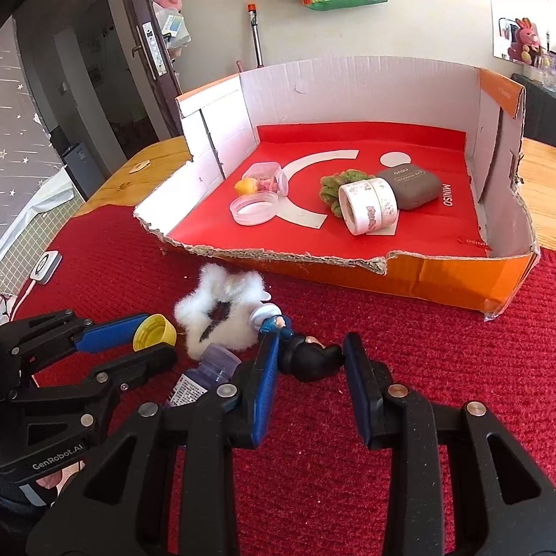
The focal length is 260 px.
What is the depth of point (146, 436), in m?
0.052
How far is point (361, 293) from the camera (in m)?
0.159
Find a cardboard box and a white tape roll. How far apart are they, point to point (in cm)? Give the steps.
Cardboard box: pixel (457, 118), depth ≈ 21.0 cm
White tape roll: pixel (358, 197), depth ≈ 15.9 cm
Gap in the image plane ≈ 16.9 cm
Depth gap = 21.0 - 15.9 = 5.1 cm
Distance = sqrt(gap in the image plane^2 + depth gap^2) = sqrt(16.9^2 + 5.1^2) = 17.7 cm
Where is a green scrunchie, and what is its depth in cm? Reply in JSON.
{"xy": [332, 184], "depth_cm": 19.3}
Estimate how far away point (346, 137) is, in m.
0.280
